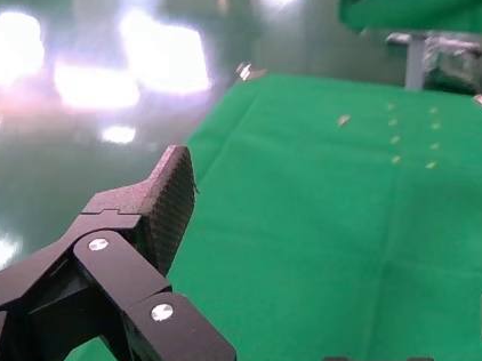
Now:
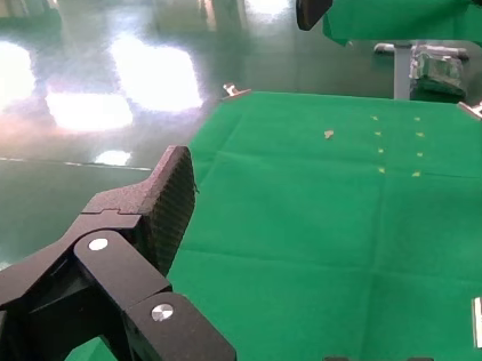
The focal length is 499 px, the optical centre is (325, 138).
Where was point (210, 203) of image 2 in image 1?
[222, 183]
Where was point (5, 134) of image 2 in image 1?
[12, 106]
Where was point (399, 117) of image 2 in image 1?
[415, 107]
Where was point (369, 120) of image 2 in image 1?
[384, 109]
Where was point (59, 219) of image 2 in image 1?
[65, 196]
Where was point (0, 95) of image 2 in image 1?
[9, 67]
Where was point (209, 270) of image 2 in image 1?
[219, 249]
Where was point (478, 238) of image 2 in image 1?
out of view
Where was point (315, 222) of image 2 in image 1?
[327, 207]
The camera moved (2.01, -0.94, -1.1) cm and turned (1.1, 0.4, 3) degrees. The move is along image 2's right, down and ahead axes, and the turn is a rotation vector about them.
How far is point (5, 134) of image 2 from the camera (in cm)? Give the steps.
Same point in image 1: (12, 106)
Lens distortion: small
Corrected for the turn = (12, 106) rotated by (-1.1, -0.4, -3) degrees = (6, 132)
Shift in y = 132 - 134 = -2 px, too small to triangulate
Depth by eye: about 211.5 cm
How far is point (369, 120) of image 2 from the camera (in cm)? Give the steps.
Same point in image 1: (384, 109)
Lens distortion: small
Corrected for the turn = (384, 109) rotated by (-1.1, -0.4, -3) degrees = (379, 116)
Shift in x = 379 - 369 = 10 px
Pixels from centre = 379 - 325 = 54 px
Depth = (focal length * move right - pixels from centre * move ahead) / shift = (499 * 2.01 - 54 * (-1.1)) / 10 = (1002.99 - (-59.4)) / 10 = 1062.39 / 10 = 106.2 cm
